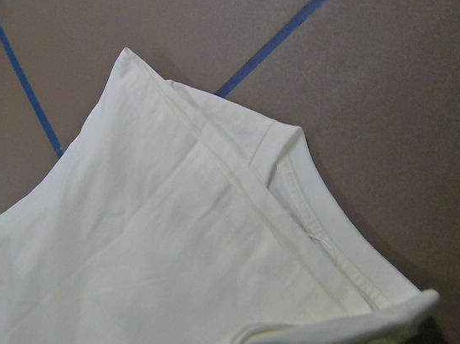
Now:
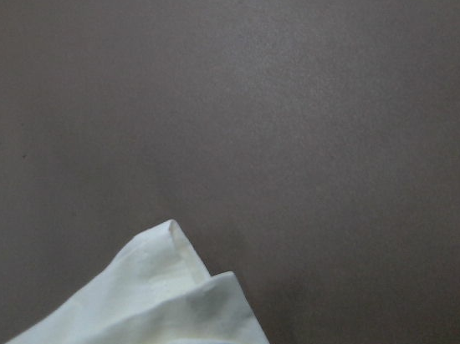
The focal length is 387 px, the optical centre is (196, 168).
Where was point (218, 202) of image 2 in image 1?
[152, 40]
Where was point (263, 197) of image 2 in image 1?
[170, 30]
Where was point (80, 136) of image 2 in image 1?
[90, 39]
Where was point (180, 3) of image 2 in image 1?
out of view
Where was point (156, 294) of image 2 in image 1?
[129, 83]
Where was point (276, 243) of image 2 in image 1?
[177, 46]
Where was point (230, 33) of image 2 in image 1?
out of view
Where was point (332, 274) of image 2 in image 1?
[200, 48]
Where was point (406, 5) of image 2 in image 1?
out of view
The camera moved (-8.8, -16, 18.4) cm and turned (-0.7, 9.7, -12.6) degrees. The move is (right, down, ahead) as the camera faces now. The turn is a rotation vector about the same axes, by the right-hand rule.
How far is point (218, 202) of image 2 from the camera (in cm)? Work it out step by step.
Same point in image 1: (152, 40)
Lens distortion: small
With the camera's turn undone = (152, 40) rotated by (0.7, -9.7, 12.6) degrees = (115, 17)
Parallax in y = 17 - 202 = -185 px
Pixels from centre = 17 - 168 = -151 px
Depth = (focal length · move down - pixels from centre · move ahead) / parallax = (387 · (-16) - (-151) · 18.4) / (-185) = (-6192 - (-2778.4)) / (-185) = -3413.6 / (-185) = 18.5 cm
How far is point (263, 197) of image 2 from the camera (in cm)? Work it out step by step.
Same point in image 1: (170, 30)
Lens distortion: small
With the camera's turn undone = (170, 30) rotated by (0.7, -9.7, 12.6) degrees = (136, 12)
Parallax in y = 12 - 197 = -185 px
Pixels from centre = 12 - 168 = -156 px
Depth = (focal length · move down - pixels from centre · move ahead) / parallax = (387 · (-16) - (-156) · 18.4) / (-185) = (-6192 - (-2870.4)) / (-185) = -3321.6 / (-185) = 18.0 cm
